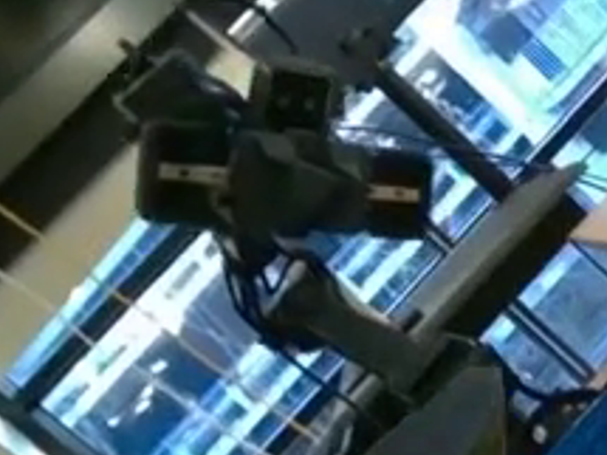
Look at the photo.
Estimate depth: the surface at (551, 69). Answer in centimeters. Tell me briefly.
Approximately 332 centimetres.
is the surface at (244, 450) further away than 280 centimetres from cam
Yep
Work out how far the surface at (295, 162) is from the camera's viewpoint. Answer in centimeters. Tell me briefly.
I'd say 59 centimetres.
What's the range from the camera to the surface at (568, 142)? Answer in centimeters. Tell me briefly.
Somewhere near 333 centimetres.
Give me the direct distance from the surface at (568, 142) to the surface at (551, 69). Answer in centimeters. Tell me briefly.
I get 28 centimetres.
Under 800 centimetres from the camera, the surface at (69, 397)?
Yep
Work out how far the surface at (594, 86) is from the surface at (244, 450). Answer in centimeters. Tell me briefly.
It comes to 188 centimetres.
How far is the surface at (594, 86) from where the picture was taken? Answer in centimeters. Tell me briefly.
Depth: 328 centimetres.
